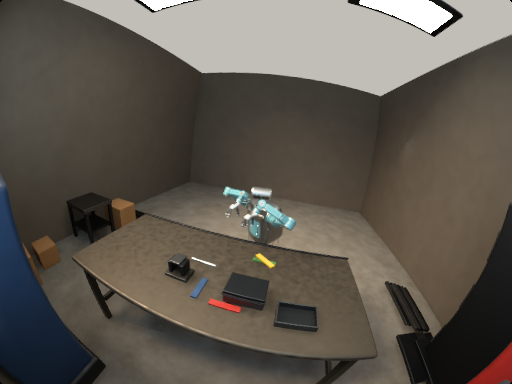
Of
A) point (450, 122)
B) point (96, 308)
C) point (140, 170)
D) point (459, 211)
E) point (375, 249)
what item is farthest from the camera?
point (140, 170)

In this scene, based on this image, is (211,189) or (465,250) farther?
(211,189)

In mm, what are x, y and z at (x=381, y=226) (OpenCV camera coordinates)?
(3213, 883, 4139)

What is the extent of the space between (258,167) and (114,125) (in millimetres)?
4369

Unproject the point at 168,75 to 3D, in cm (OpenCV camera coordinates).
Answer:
(-233.6, -311.1, 410.4)

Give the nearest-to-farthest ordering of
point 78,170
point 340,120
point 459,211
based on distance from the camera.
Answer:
point 459,211 → point 78,170 → point 340,120

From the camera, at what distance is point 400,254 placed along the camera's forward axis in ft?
9.892

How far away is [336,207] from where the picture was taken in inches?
235.20

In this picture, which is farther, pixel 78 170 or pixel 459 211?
pixel 78 170

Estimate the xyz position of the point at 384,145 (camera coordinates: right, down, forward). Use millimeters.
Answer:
(3679, -1331, 4537)

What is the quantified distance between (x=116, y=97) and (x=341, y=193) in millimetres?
6622

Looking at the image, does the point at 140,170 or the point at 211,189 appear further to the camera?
the point at 211,189

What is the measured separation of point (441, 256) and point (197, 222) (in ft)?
14.821

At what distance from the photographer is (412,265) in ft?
8.264

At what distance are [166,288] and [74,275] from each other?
1.936 m

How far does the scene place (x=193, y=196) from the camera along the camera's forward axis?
530.3cm

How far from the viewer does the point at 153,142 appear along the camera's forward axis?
4.344 metres

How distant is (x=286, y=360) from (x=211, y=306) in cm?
105.7

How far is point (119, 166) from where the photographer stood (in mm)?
3365

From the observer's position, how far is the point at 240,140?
19.880ft

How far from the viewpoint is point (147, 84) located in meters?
3.503

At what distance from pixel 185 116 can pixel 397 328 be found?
700.7 cm

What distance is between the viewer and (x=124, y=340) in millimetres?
1109
